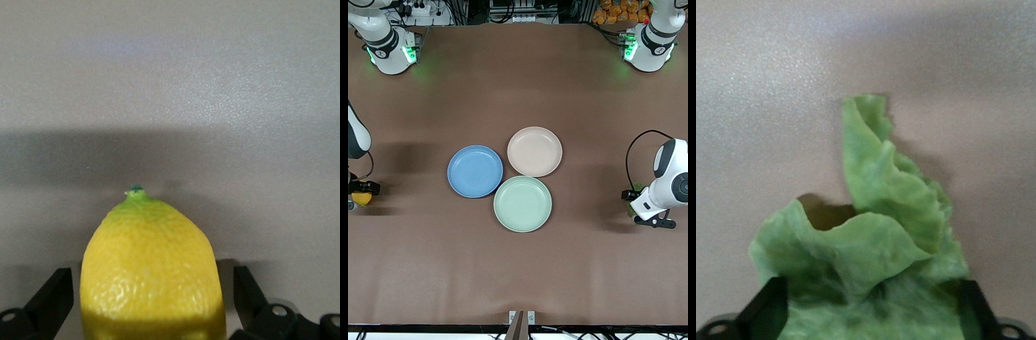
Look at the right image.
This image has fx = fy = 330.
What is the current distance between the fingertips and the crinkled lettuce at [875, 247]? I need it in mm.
55 mm from the fingertips.

